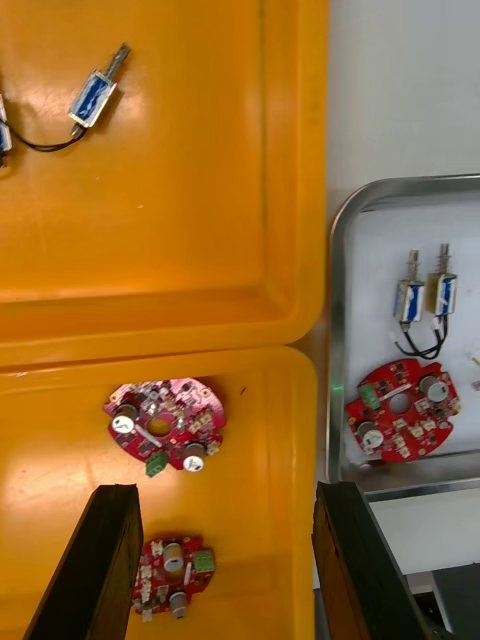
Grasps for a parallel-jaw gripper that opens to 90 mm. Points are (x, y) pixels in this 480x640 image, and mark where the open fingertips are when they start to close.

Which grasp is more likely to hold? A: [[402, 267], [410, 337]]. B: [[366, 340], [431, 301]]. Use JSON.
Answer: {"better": "A", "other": "blocked"}

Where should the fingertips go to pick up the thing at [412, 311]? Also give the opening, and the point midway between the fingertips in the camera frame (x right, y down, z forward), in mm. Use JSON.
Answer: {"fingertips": [[403, 267], [409, 337]], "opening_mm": 58, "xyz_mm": [136, -5, 304]}

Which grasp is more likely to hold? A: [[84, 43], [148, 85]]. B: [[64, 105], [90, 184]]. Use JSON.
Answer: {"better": "A", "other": "slips"}

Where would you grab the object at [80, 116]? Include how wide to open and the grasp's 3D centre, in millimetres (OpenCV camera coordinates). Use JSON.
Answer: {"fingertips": [[79, 67], [131, 108]], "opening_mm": 37, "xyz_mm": [-77, -137, 240]}

